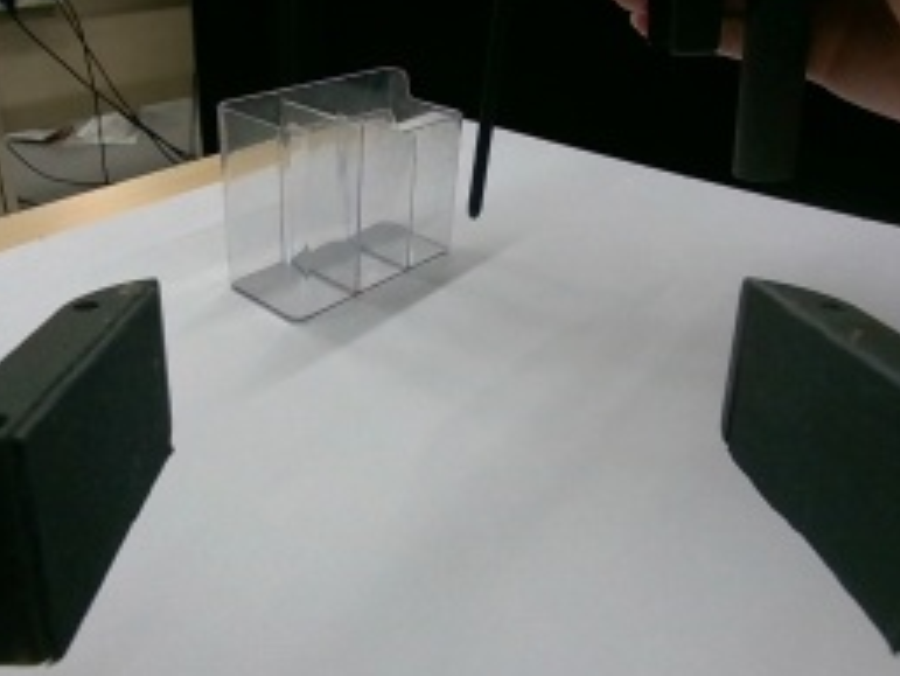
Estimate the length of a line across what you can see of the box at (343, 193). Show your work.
Actual size ≈ 12.6 cm
Edge pixels: (339, 80), (347, 300)
Size in pixels = √((347 − 339)² + (300 − 80)²) = 220 px
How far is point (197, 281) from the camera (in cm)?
42.0
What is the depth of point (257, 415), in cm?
32.1
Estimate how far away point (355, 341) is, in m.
0.376
